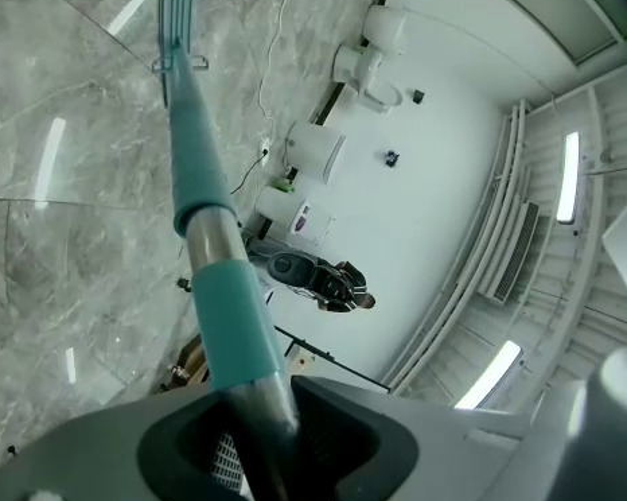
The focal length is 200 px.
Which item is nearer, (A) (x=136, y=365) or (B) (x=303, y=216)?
(A) (x=136, y=365)

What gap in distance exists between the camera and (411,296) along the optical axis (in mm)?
2652

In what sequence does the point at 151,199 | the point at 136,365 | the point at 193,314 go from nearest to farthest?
the point at 151,199
the point at 136,365
the point at 193,314

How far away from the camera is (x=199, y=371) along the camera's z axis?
5.578ft

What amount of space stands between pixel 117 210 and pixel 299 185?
214.8cm

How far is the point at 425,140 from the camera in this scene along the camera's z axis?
8.201ft

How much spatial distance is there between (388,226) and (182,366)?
2.804 metres

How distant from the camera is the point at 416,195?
2556 millimetres

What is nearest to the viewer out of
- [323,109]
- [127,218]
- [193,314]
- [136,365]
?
[127,218]

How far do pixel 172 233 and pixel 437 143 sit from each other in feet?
10.460

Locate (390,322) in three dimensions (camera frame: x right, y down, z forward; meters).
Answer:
(1.085, 0.952, 2.664)

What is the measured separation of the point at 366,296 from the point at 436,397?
1576 mm

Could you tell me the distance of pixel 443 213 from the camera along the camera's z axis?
259.2 cm

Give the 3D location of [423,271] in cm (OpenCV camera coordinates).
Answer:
(146.5, 24.5, 263.4)

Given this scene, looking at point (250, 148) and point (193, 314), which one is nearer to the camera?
point (250, 148)

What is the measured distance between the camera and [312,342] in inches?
102.70

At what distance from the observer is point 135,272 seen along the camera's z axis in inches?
24.33

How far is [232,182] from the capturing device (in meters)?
1.167

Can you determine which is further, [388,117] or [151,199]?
[388,117]

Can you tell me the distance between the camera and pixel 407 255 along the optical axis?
2605 mm

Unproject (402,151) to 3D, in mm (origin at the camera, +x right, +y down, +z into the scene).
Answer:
(1159, -1263, 2502)

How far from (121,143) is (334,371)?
1.637 meters

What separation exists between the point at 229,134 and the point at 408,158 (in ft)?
7.753
